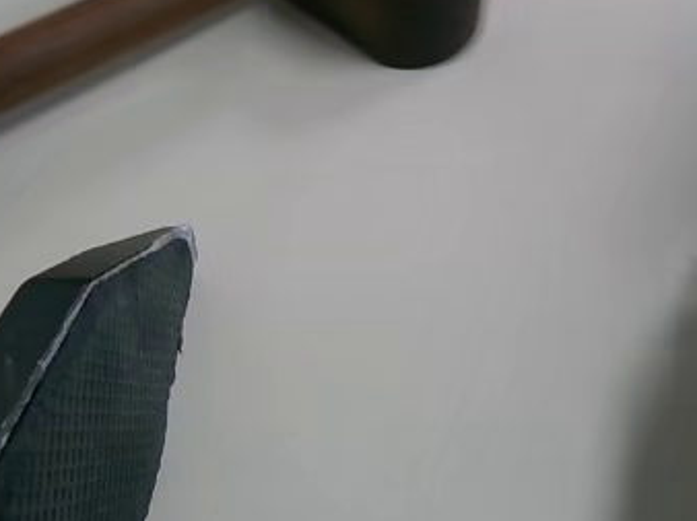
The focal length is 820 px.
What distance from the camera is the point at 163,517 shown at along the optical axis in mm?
91

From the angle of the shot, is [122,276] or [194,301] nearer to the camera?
[122,276]

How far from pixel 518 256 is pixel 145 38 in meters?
0.07

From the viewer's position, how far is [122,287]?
81 millimetres

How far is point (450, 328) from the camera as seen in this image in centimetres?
10.5

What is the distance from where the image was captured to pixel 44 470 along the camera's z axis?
66 millimetres

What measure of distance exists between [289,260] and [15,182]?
0.04 m

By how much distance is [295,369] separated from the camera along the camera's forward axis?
0.10 metres

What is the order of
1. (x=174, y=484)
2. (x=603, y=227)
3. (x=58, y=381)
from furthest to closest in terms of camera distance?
(x=603, y=227)
(x=174, y=484)
(x=58, y=381)

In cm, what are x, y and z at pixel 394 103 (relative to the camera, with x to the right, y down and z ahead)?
(0.7, -2.5, 12.9)

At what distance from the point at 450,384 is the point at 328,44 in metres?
0.07

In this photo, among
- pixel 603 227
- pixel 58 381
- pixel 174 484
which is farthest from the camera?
pixel 603 227

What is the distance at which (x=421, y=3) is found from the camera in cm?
12.6

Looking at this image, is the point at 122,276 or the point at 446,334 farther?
the point at 446,334

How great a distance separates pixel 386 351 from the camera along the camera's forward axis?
10.3 centimetres

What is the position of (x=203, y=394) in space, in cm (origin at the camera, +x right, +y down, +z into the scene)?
(-1.7, 1.6, 10.0)

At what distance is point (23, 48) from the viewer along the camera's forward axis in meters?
0.12

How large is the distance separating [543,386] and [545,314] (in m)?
0.01

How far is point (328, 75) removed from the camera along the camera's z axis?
0.439 ft

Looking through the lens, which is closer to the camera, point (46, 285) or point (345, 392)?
point (46, 285)

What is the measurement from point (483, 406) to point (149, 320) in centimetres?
4.1

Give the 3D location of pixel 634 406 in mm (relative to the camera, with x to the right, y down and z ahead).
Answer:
(35, 18, 99)

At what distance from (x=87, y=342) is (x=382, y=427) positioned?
38 mm
